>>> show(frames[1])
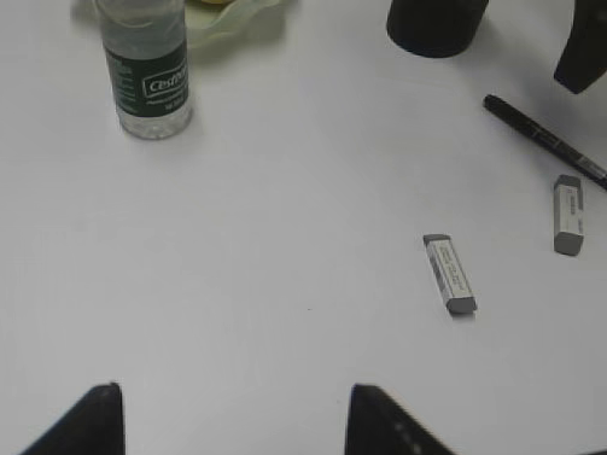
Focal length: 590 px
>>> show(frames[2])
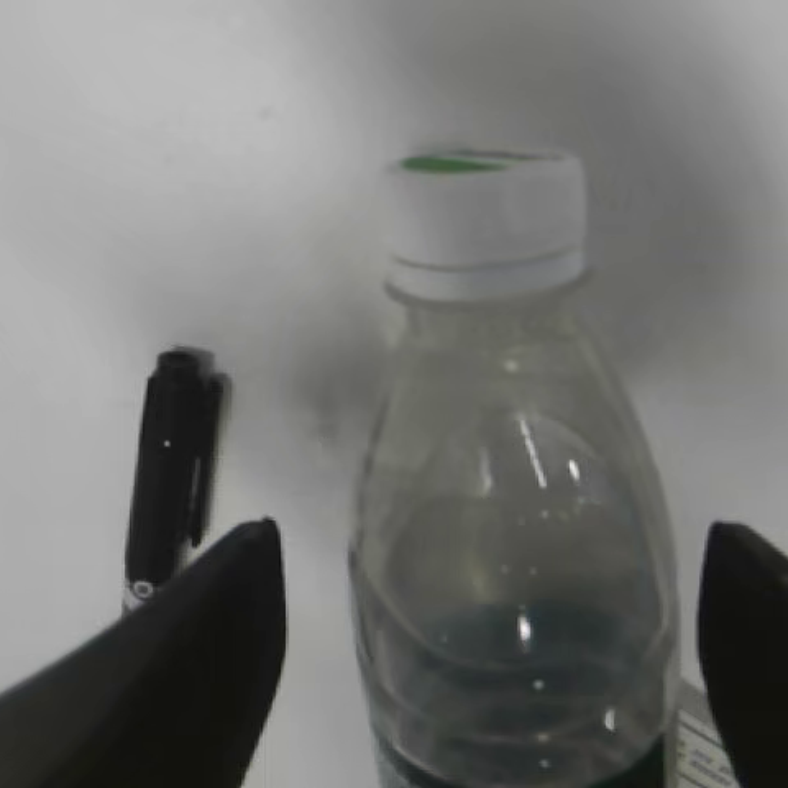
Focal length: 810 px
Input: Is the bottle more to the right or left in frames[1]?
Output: left
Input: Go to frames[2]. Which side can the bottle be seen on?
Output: right
